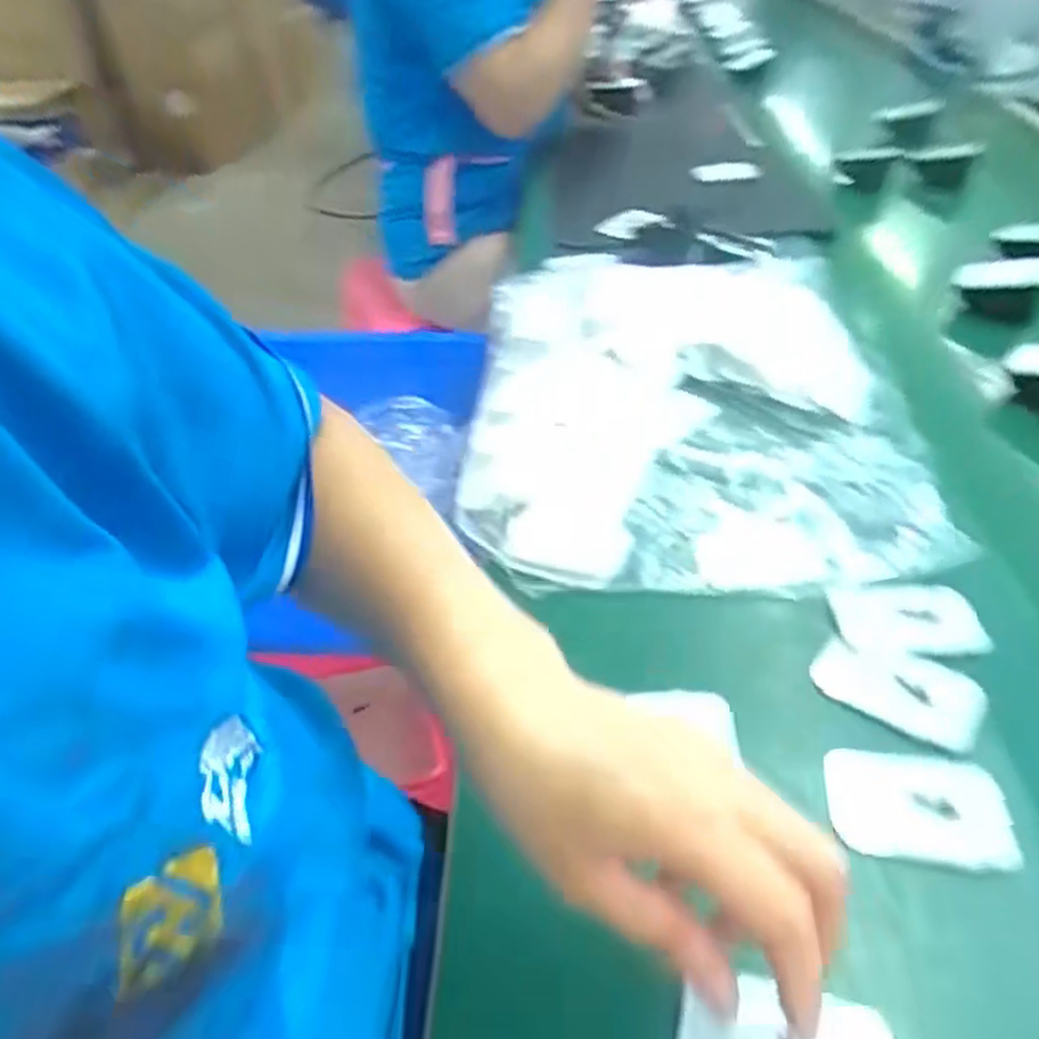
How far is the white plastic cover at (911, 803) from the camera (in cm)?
33.4
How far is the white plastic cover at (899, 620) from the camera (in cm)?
40.7
